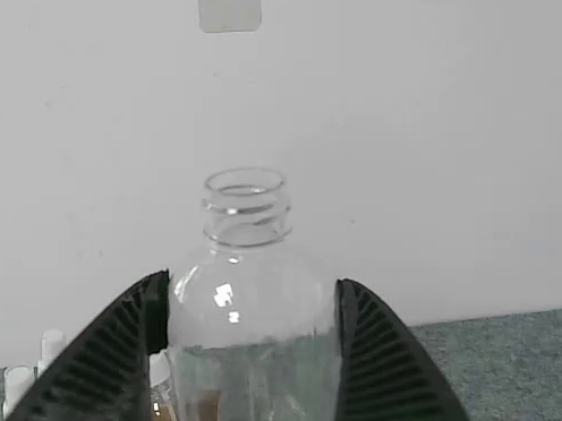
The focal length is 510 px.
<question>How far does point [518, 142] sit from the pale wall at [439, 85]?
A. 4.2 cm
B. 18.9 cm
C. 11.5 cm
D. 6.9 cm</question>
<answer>C.</answer>
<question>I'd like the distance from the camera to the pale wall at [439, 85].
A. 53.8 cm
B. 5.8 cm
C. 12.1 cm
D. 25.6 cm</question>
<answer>A.</answer>
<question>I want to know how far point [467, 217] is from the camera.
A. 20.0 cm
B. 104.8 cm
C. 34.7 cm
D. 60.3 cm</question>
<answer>D.</answer>
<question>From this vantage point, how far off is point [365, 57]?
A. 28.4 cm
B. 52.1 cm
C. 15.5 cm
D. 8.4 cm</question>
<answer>B.</answer>
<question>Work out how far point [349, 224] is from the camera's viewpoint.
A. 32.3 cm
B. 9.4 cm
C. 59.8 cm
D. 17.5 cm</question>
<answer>C.</answer>
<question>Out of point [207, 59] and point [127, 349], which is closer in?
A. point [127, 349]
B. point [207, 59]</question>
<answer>A.</answer>
